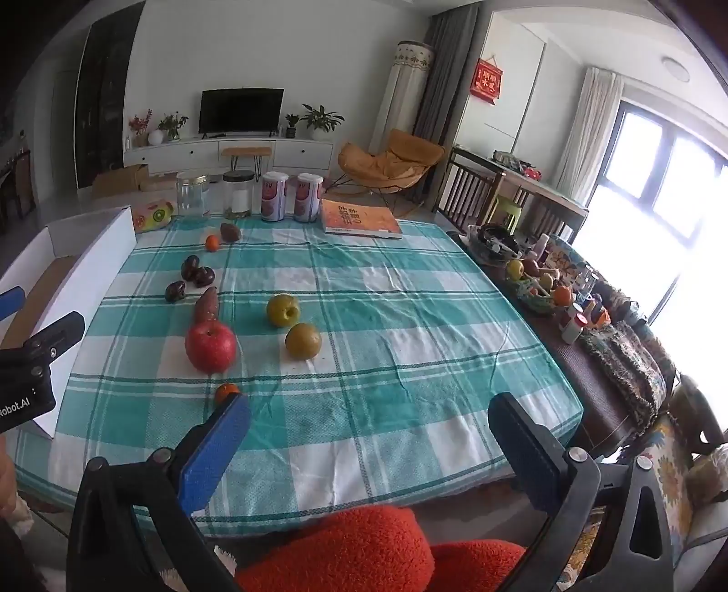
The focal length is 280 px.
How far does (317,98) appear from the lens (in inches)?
87.34

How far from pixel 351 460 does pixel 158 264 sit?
0.514 m

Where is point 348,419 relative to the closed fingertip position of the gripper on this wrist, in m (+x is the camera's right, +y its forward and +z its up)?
(-0.022, 0.159, -0.079)

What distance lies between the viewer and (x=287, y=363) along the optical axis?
0.332 m

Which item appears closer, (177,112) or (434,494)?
(434,494)

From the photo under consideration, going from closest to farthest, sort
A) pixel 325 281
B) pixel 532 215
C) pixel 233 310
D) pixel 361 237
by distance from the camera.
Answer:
1. pixel 233 310
2. pixel 325 281
3. pixel 361 237
4. pixel 532 215

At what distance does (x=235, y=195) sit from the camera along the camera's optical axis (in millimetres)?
591

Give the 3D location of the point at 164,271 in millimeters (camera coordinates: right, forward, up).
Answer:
(-392, 430, 80)

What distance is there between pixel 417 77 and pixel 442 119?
593 millimetres

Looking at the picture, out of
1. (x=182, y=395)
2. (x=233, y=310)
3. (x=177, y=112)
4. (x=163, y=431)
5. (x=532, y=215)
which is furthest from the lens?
(x=532, y=215)

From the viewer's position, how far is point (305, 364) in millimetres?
336

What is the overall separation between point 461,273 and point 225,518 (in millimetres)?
576

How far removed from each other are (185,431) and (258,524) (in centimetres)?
12.5

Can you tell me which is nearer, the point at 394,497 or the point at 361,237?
the point at 394,497

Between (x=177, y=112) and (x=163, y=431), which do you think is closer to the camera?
(x=163, y=431)

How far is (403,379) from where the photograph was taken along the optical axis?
341 millimetres

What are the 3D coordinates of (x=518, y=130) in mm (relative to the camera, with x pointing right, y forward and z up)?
(1575, 2165, 1917)

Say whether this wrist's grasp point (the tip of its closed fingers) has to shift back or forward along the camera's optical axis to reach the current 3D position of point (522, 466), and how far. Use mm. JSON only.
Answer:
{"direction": "back", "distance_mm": 56}

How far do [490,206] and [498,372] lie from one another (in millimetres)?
1858

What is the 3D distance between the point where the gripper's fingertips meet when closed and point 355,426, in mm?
175

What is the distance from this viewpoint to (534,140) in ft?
7.479

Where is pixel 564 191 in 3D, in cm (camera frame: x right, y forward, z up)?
(220.5, 235.6, 136.6)

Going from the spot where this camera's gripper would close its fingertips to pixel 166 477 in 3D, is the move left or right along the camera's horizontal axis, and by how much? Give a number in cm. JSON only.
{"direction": "left", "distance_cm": 5.5}

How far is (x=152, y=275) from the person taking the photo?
41.6 cm

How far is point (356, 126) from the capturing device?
99.54 inches

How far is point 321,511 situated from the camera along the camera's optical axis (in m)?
0.206

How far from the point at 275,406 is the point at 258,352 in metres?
0.084
